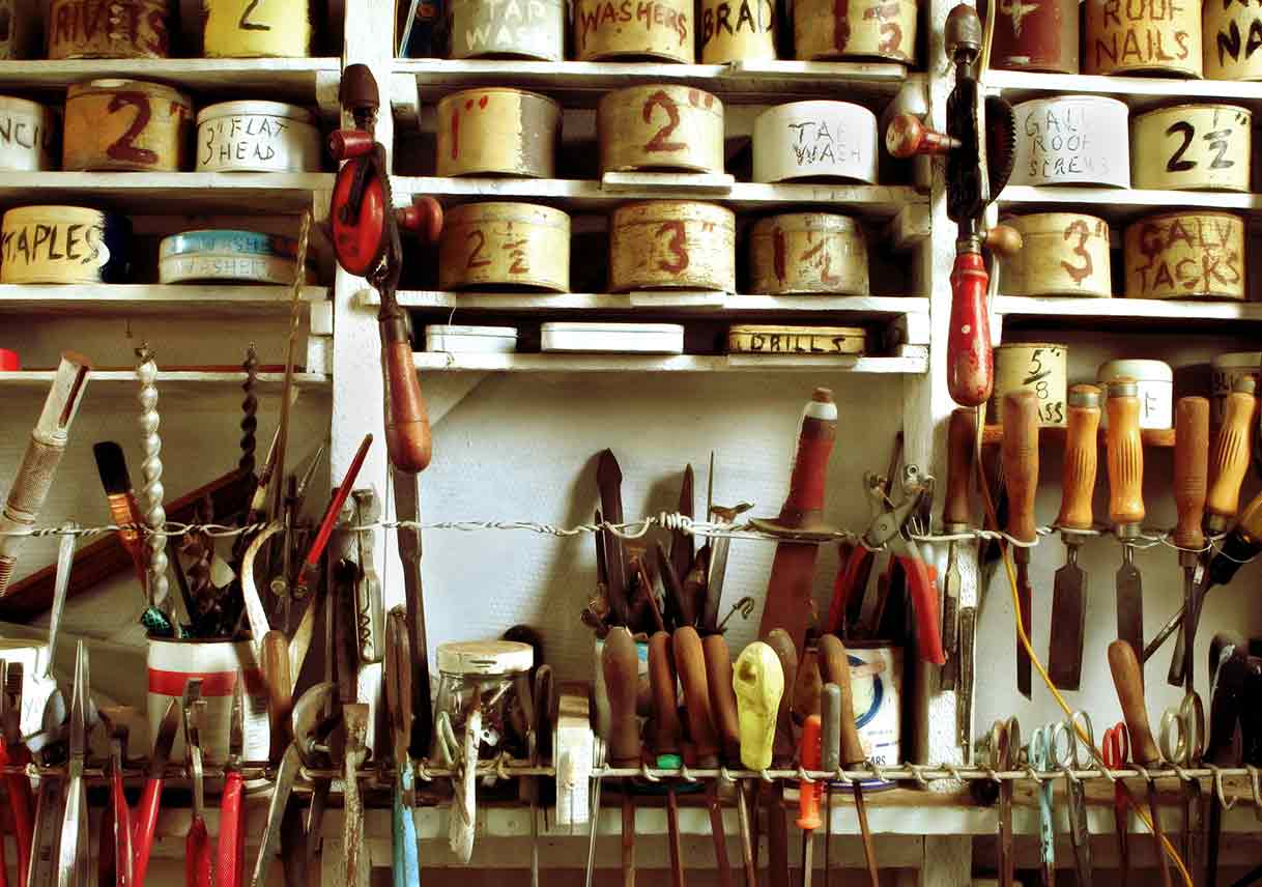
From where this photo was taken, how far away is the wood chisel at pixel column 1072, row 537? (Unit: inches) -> 50.0 inches
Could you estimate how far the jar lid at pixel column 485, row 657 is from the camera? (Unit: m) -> 1.226 metres
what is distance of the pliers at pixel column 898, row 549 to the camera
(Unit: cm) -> 128.0 centimetres
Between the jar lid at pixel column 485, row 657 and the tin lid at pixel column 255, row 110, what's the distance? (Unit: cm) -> 47.8 centimetres
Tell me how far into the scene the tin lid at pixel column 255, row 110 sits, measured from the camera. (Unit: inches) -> 51.4 inches
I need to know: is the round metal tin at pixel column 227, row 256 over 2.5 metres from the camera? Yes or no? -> no
